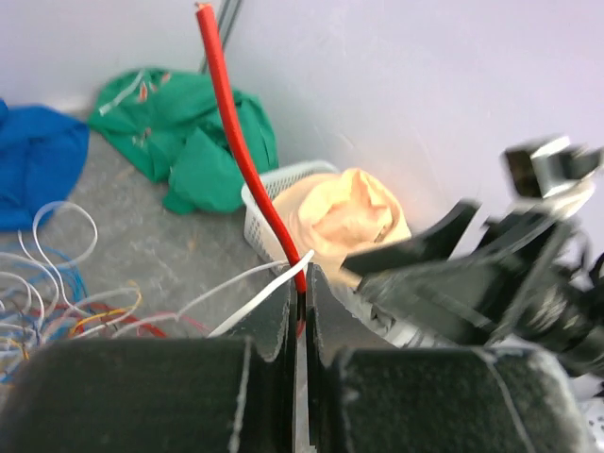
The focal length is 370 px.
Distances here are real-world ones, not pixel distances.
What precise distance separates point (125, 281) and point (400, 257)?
388 millimetres

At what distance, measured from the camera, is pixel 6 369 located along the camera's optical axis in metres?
0.379

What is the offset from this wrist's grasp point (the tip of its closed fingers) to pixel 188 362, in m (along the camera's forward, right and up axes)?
(-0.116, -0.009, 0.006)

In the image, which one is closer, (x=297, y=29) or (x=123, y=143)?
(x=123, y=143)

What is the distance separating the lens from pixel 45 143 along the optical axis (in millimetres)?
568

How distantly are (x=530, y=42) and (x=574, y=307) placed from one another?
44.2 centimetres

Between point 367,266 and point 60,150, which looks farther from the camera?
point 60,150

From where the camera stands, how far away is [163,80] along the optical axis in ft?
2.093

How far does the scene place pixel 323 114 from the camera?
0.740 m

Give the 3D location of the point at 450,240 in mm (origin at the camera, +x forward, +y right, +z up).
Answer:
(303, 118, -10)

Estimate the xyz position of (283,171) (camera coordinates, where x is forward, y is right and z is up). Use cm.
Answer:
(66.2, -4.2, 10.1)

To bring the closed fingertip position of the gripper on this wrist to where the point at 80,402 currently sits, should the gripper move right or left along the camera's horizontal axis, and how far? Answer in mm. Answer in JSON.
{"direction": "left", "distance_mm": 18}

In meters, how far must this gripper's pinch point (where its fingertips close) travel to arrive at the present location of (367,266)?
0.159

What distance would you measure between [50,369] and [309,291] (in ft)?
0.280

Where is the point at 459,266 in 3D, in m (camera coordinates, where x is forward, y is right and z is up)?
(0.218, 0.090, -0.023)

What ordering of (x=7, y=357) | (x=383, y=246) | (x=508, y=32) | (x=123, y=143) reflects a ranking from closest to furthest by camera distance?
(x=383, y=246), (x=7, y=357), (x=508, y=32), (x=123, y=143)

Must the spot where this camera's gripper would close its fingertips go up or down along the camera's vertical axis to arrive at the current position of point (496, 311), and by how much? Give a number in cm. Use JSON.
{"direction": "down", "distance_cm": 3.1}

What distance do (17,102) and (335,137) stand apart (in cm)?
54.9

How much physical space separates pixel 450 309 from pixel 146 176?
1.870ft

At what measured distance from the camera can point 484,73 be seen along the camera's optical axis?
56.4 cm

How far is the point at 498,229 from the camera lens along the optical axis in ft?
0.895

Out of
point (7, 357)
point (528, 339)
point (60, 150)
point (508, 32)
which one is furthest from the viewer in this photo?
point (60, 150)

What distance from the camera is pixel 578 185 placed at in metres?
0.246

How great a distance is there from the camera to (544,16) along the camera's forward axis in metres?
0.503

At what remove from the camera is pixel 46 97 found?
62.5cm

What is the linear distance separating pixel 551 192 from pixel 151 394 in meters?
0.284
